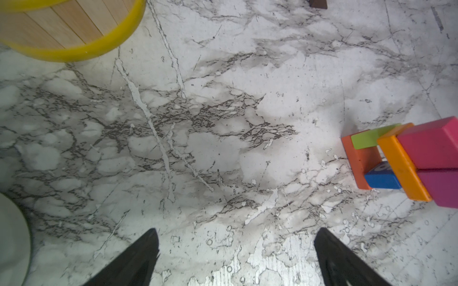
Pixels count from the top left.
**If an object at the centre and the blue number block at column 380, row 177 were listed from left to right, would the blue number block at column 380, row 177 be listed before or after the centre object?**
after

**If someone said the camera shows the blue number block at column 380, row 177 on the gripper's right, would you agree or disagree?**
agree

